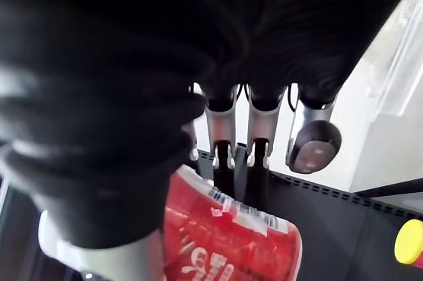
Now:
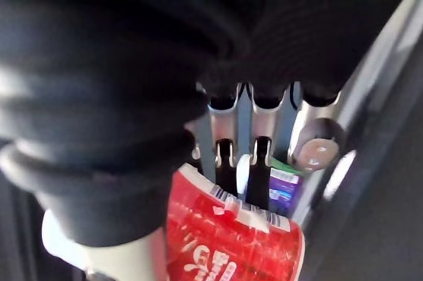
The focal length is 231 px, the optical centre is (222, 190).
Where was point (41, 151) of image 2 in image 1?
on the gripper
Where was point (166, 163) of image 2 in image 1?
on the gripper
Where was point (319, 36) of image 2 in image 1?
on the gripper
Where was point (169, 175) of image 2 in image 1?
on the gripper
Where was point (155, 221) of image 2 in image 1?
on the gripper
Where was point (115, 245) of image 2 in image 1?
on the gripper
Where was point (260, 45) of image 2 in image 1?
on the gripper
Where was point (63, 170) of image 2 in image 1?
on the gripper
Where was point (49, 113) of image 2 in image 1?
on the gripper
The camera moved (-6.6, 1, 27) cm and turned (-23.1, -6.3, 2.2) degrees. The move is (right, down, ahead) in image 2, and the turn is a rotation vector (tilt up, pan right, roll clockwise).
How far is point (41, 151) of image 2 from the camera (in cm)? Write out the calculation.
Same point in image 1: it moves with the camera, so can't triangulate
Depth: about 5.1 cm
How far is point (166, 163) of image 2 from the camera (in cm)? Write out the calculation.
Same point in image 1: it moves with the camera, so can't triangulate
Depth: about 6.1 cm
